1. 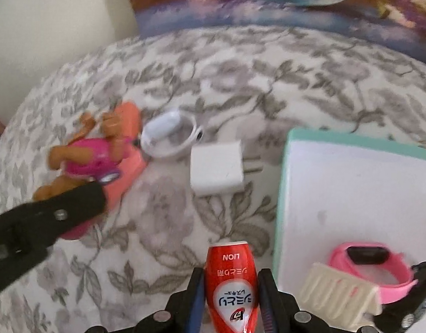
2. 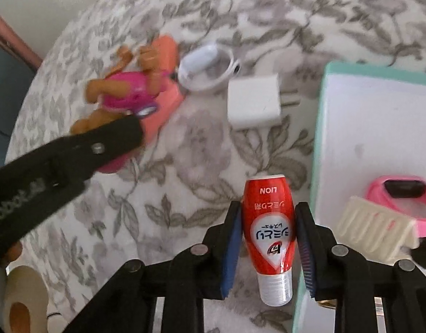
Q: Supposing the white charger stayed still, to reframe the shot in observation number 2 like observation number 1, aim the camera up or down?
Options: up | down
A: up
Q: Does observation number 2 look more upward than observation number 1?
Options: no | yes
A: no
